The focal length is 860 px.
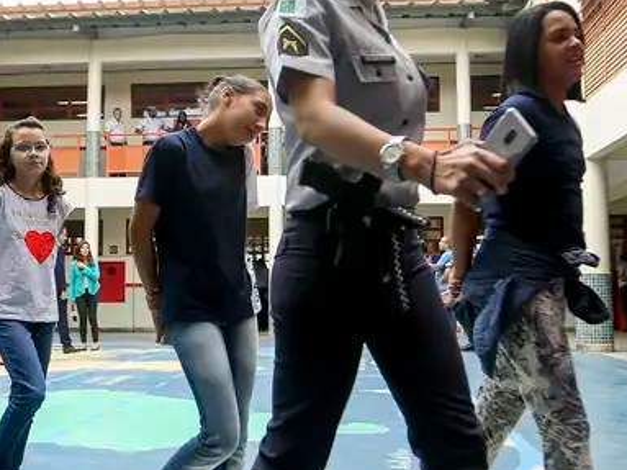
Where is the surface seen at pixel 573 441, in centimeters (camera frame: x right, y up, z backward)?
(66, -53, -222)

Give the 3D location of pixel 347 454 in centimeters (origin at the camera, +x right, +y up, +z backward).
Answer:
(18, -118, -463)

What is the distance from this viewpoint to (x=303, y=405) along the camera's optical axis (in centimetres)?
171

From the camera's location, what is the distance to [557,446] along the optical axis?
222cm

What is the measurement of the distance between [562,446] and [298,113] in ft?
3.97

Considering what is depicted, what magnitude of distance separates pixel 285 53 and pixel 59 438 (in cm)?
412

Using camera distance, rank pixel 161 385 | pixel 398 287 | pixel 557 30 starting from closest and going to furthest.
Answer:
pixel 398 287 → pixel 557 30 → pixel 161 385

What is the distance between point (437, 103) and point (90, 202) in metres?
8.44

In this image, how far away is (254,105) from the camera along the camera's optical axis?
2.64 meters

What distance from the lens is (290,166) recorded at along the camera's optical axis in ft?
5.70

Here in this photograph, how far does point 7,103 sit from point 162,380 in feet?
50.6

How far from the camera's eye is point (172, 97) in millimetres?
21308

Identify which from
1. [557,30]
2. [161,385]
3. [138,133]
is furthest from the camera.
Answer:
[138,133]

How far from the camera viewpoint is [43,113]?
70.5 ft

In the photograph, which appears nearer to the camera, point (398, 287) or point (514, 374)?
point (398, 287)

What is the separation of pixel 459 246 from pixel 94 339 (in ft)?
42.4

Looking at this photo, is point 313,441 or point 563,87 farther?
point 563,87

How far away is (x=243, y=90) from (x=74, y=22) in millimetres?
16993

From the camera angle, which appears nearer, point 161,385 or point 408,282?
point 408,282

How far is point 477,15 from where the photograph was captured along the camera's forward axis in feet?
61.1

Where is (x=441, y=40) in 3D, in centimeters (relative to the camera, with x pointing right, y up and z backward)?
(275, 425, -1911)

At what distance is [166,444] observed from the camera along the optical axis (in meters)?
4.90

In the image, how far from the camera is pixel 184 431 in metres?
5.38
